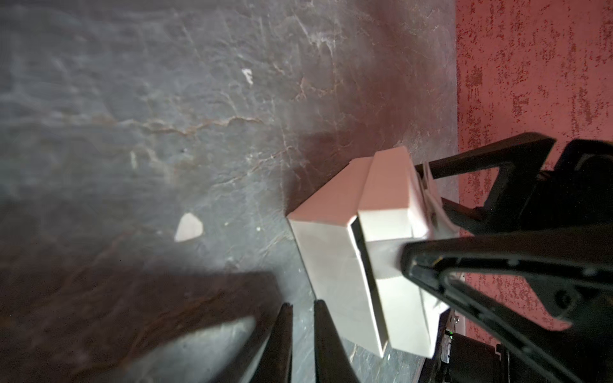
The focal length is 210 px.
Input: Is point [376, 270] in front of point [54, 76], as seen from the camera?
Output: nope
Input: Identify whichever of point [175, 74] and point [453, 168] lies farther from the camera.
Output: Looks like point [453, 168].
Input: Give the depth of point [315, 16] relative to the camera.
Output: Roughly 120 mm.
Input: How far is point [54, 76] to point [229, 213]?
Output: It comes to 55 mm.
